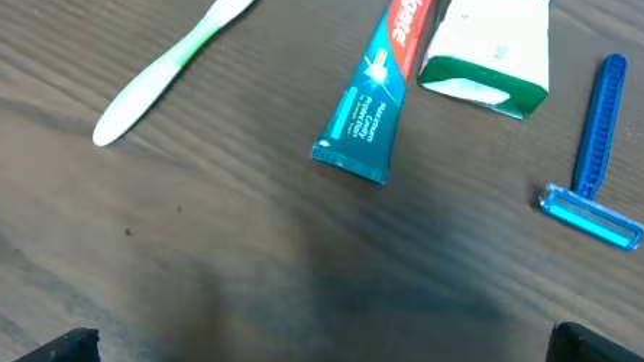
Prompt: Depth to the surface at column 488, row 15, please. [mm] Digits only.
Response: 222

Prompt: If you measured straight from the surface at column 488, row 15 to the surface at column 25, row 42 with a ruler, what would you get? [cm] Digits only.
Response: 21.7

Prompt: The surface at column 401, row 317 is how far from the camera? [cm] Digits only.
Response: 18.0

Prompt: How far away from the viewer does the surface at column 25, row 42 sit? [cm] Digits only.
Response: 21.6

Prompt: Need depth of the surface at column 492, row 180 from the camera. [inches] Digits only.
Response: 8.4

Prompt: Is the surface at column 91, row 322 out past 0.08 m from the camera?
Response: yes

